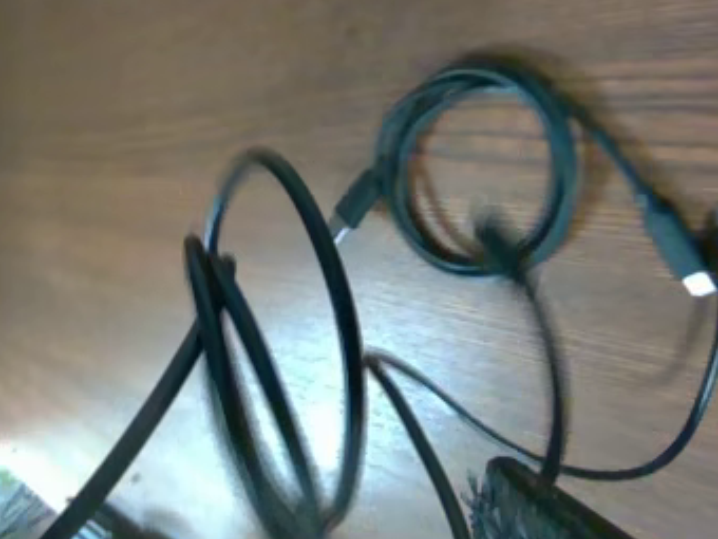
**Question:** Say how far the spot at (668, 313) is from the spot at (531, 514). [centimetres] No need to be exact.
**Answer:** Estimated: 20 cm.

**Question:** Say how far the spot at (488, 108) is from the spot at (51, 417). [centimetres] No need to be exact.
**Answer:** Estimated: 58 cm.

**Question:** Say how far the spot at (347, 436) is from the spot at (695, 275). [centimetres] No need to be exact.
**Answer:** Estimated: 19 cm.

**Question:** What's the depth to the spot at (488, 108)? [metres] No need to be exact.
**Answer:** The depth is 0.29 m.

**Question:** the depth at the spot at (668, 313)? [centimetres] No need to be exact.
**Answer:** It's about 26 cm away.

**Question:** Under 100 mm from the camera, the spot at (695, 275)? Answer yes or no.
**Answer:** No

